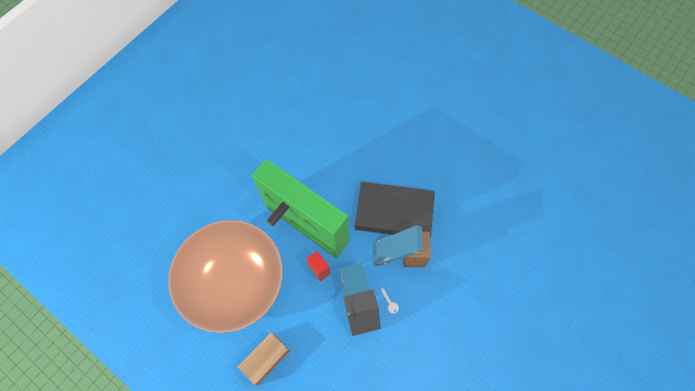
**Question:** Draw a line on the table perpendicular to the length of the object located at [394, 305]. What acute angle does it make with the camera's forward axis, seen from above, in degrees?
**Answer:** 52 degrees

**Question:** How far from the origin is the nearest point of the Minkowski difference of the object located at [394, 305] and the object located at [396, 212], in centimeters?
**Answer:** 10.2 centimetres

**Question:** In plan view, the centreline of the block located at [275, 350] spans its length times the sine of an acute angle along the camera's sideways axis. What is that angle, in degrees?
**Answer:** 44 degrees

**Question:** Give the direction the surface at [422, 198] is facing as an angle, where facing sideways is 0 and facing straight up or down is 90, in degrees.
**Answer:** 90 degrees

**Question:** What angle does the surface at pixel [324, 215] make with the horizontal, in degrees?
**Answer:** 0 degrees

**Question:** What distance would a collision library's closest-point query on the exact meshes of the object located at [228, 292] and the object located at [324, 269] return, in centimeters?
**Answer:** 4.2 centimetres

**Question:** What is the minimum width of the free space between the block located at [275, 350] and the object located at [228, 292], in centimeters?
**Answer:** 3.1 centimetres

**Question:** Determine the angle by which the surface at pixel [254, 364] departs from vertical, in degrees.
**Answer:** 90 degrees

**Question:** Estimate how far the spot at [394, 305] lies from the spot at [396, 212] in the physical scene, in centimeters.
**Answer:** 16.9 centimetres

